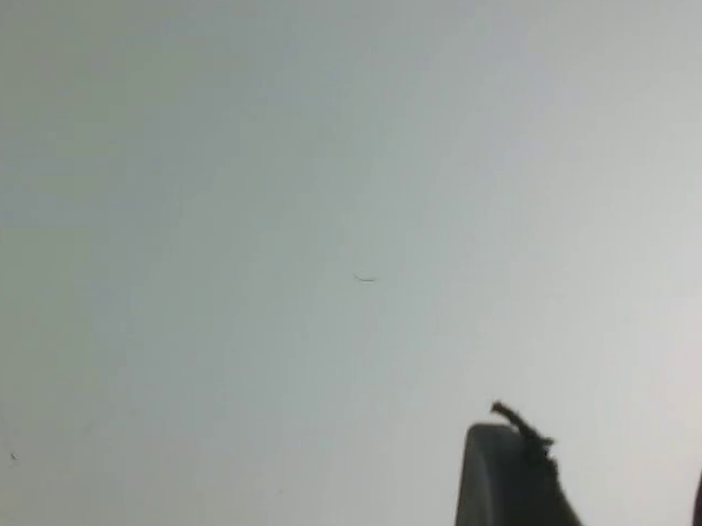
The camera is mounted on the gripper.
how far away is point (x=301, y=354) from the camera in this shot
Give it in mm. Approximately 747 mm.
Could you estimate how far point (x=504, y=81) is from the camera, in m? Approximately 0.714 m.
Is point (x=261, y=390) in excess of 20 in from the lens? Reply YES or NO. YES.
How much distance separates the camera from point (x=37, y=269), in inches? Approximately 26.1 in.
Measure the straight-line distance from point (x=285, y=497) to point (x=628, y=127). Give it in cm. Approximately 38.7 cm.
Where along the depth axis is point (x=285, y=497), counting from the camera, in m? Approximately 0.791 m.
